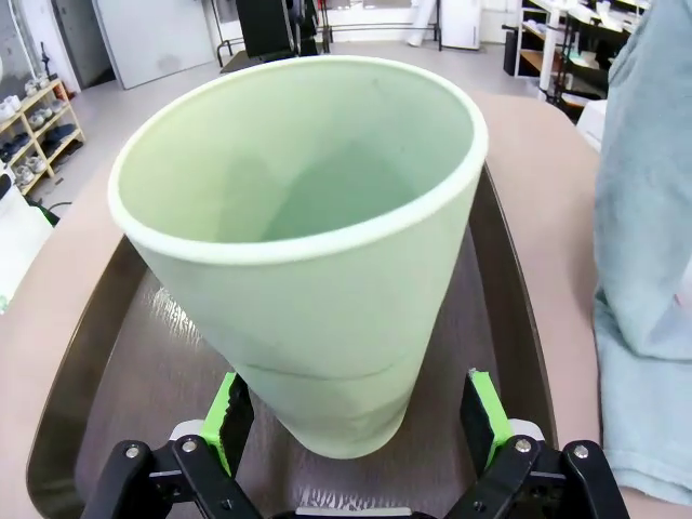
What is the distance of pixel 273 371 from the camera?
97mm

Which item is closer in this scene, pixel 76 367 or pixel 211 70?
pixel 76 367

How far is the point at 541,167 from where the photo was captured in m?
0.331

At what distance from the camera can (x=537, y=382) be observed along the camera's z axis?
0.585ft

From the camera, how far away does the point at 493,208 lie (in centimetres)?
27.4

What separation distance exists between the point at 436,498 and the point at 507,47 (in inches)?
125.40

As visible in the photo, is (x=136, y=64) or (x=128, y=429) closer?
(x=128, y=429)

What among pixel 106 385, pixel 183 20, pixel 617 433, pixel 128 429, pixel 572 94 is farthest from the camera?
pixel 183 20

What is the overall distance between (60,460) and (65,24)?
5.339 m

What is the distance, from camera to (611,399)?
0.182 m

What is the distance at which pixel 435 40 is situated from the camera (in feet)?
10.369

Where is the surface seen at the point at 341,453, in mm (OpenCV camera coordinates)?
(-5, 86, 169)

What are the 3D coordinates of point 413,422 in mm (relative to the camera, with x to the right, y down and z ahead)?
(32, 78, 188)

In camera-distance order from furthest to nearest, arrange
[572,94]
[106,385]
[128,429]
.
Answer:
[572,94] > [106,385] > [128,429]

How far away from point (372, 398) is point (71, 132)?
348.6 centimetres

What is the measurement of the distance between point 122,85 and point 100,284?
423.7 centimetres

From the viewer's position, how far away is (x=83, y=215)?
35.3 cm

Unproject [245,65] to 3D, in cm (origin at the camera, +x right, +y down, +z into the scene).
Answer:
(-94.5, -182.7, 312.7)

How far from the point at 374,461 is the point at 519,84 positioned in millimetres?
2973

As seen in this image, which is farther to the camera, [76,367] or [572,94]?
[572,94]

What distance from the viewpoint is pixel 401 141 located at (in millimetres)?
116

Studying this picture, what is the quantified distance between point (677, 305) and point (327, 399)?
26.9 cm

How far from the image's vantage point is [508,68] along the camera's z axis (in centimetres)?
258.5
